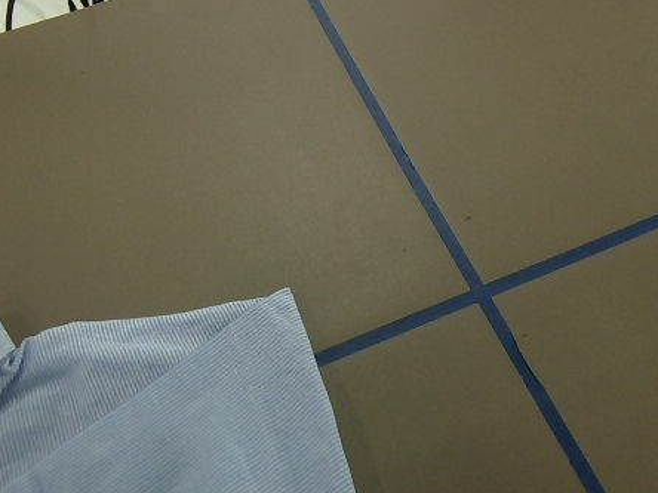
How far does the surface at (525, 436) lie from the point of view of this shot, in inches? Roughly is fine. Its depth is about 17 inches.
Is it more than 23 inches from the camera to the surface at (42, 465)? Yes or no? no
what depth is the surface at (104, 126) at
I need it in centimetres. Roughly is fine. Roughly 55 centimetres.
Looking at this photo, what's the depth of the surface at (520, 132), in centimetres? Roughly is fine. I'd estimate 53 centimetres.
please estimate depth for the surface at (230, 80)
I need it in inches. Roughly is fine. The camera is 23 inches from the surface at (230, 80).
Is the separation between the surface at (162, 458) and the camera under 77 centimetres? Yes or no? yes
